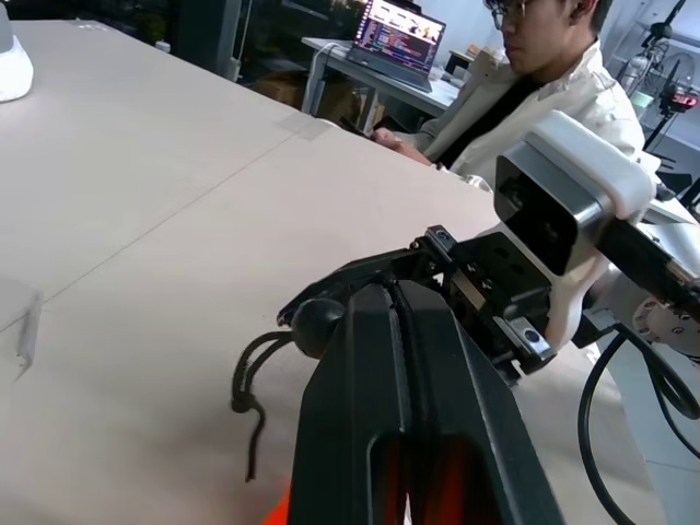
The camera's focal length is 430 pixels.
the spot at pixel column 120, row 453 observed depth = 186 mm
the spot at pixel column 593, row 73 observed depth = 846 mm
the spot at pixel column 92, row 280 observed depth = 258 mm
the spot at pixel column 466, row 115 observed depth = 953 mm
